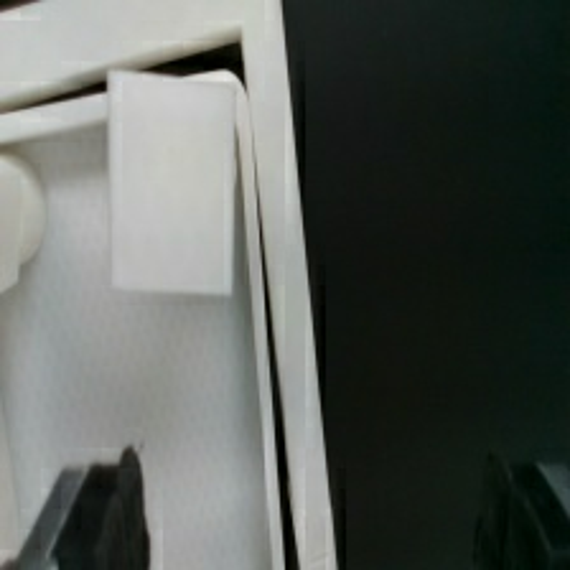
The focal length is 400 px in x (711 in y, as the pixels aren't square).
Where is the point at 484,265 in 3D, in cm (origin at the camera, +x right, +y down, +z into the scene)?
(12.4, -0.5, 25.6)

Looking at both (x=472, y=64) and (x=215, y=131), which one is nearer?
(x=215, y=131)

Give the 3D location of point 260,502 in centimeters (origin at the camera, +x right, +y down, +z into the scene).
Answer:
(-1.8, 7.8, 25.0)

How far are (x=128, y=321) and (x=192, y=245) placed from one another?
0.135 m

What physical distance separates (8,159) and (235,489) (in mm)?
156

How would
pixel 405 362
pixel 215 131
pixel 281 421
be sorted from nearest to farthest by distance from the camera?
1. pixel 215 131
2. pixel 281 421
3. pixel 405 362

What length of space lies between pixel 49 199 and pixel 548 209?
0.298 m

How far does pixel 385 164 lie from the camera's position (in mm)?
242

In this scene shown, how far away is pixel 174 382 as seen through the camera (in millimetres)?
236

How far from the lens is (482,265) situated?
25.6 centimetres

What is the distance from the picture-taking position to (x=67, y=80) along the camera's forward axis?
0.620 ft

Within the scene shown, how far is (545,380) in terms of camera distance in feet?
0.885

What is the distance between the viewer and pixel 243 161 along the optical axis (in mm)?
208

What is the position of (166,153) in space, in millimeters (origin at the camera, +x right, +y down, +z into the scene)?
(-33, -19, 108)

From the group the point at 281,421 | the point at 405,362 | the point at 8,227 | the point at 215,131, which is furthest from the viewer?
the point at 405,362

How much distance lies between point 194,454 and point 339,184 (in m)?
0.126

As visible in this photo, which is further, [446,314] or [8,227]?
[446,314]

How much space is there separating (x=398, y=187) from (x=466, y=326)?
2.75 inches

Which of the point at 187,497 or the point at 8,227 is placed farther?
the point at 187,497

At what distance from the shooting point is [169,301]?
0.231 meters

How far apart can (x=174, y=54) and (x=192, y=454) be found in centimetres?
12.9

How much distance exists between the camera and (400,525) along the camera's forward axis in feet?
0.873

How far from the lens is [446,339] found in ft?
0.846
